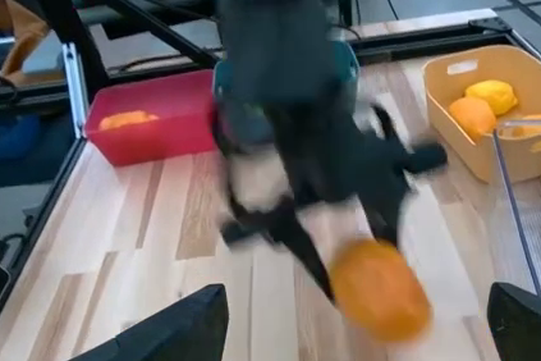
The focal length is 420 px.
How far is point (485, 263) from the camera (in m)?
0.426
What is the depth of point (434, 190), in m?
0.507
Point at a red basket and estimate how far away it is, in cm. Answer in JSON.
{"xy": [174, 96], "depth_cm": 66.2}
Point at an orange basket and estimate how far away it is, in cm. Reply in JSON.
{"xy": [537, 154], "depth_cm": 45.7}
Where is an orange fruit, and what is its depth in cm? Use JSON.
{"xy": [381, 298], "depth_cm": 30.3}
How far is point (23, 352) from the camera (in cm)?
40.6
